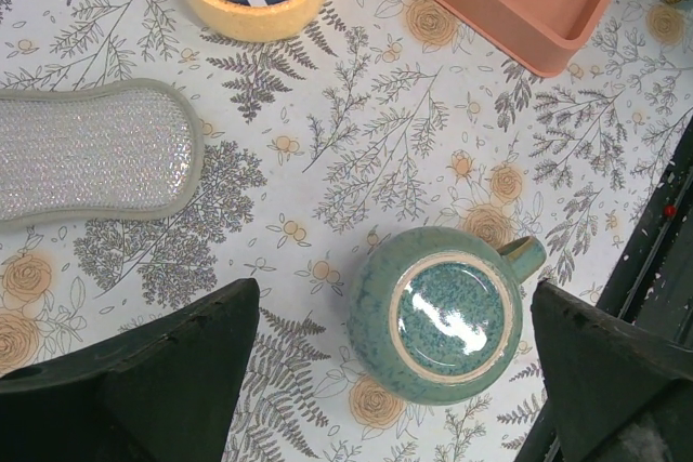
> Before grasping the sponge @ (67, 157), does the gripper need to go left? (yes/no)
Yes.
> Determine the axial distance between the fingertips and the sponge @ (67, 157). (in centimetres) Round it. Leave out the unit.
14
